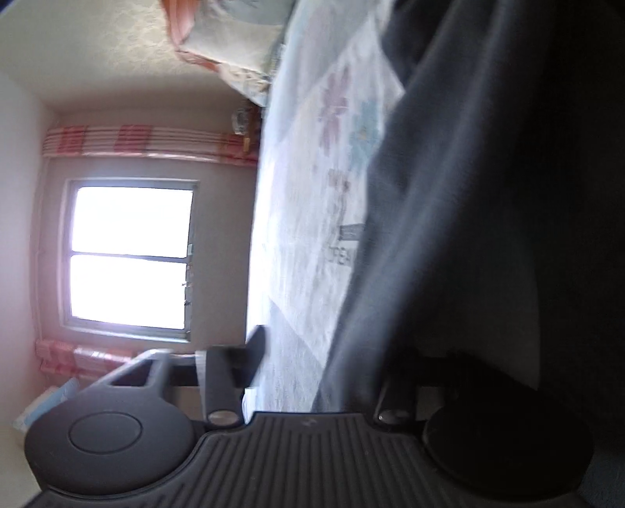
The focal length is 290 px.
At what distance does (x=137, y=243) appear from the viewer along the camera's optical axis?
2.321m

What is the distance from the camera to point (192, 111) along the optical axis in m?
2.175

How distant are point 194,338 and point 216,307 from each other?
1.193 ft

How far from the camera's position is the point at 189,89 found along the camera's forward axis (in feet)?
6.167

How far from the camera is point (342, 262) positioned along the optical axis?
0.909ft

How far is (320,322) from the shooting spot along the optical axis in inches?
12.74

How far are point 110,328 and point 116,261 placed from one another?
0.644m

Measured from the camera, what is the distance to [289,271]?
494 mm

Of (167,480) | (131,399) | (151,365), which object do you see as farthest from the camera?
(151,365)

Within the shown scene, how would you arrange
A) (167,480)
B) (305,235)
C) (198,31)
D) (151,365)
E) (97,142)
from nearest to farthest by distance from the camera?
(167,480) < (151,365) < (305,235) < (198,31) < (97,142)

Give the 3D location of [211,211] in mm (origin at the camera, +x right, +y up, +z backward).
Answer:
(-841, 451, -2362)

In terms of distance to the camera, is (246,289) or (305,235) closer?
(305,235)

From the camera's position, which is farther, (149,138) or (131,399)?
(149,138)

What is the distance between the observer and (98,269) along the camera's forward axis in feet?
7.314

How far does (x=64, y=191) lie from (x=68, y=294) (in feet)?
3.282

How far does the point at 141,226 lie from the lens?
2.316 meters

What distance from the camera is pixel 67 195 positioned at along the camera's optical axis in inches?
79.19

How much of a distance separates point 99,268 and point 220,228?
1285mm

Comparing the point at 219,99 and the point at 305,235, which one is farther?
the point at 219,99

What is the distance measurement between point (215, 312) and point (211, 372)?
2.497 m

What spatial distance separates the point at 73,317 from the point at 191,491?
315.3cm

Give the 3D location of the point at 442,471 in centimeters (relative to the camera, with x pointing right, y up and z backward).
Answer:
(2.6, -4.0, -4.1)

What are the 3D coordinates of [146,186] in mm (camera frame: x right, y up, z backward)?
(-1473, 698, -2266)
